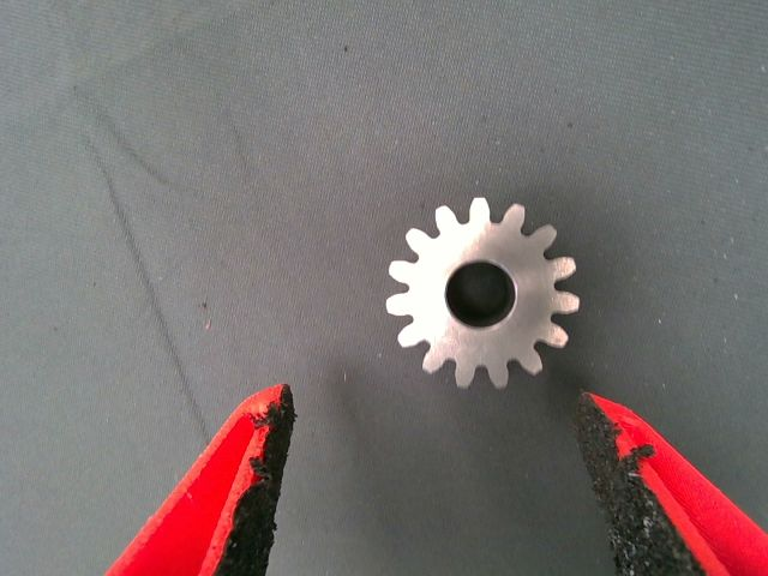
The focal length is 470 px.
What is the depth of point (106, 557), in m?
0.15
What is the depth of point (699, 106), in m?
0.11
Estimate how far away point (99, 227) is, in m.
0.14
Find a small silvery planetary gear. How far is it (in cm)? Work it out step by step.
Position in the image: (478, 243)
Opposite edges: (407, 290), (575, 296)
Apparent span = sqrt((575 - 407)^2 + (296 - 290)^2) = 168 px
Real span ≈ 4.2 cm
Depth = focal length * real span / apparent span = 470 * 4.2 / 168 = 11.8 cm
